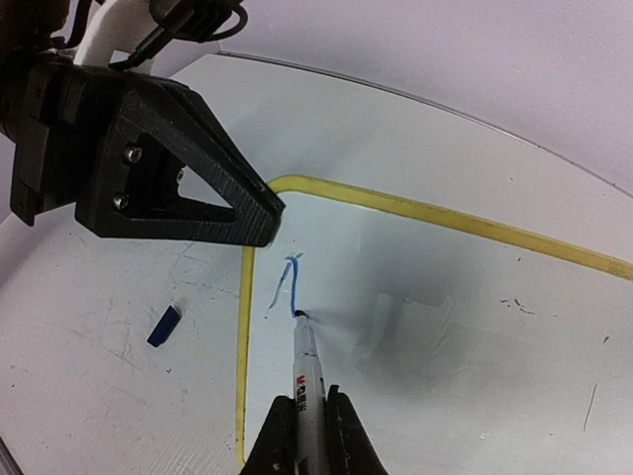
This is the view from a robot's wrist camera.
| farther object (the white marker located at (308, 368) | the short blue stroke located at (294, 281)) | The short blue stroke. |
| greater camera distance (pixel (142, 379), pixel (336, 247)) | Pixel (142, 379). |
| lens-to-pixel (440, 148) distance | 16.9 inches. |
| pixel (277, 244) depth (from camera) | 5.3 inches. |
| pixel (595, 360) distance from lens | 4.2 inches. |
| straight-line distance the short blue stroke located at (294, 281) to the white marker located at (308, 368) | 1.6 inches. |
| pixel (142, 379) / pixel (440, 148) distance | 17.5 inches. |
| range to pixel (78, 264) | 13.7 inches. |
